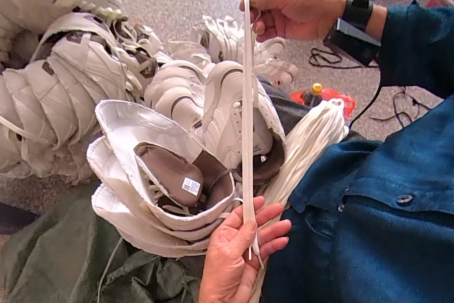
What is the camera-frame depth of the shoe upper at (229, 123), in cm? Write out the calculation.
Edges: (239, 64), (239, 173)
True size across the view ≈ 18.6 cm
Apparent size = 173 - 64 = 109 px
Focal length ≈ 240 px
Depth = focal length · true size / apparent size = 240 · 18.6 / 109 = 41.0 cm
